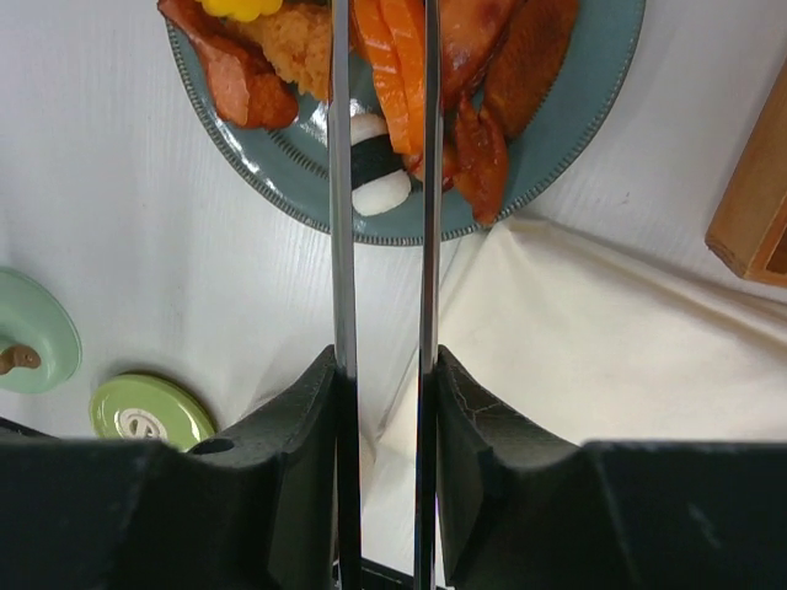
(1) Scanning the image from right to left, would you reach the brown handle after or before the gripper?
Solution: After.
(2) In a left-to-right scan of the image, is the brown handle met before or after the midpoint?
Solution: Before.
(3) When adding a border on one side to centre the lime-green lid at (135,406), which side gets the border, left or right?
Solution: Left.
(4) Drag the lime-green lid horizontally toward the nearest side edge of the frame. Which of its sides is at the back, left or right?
Solution: Right.
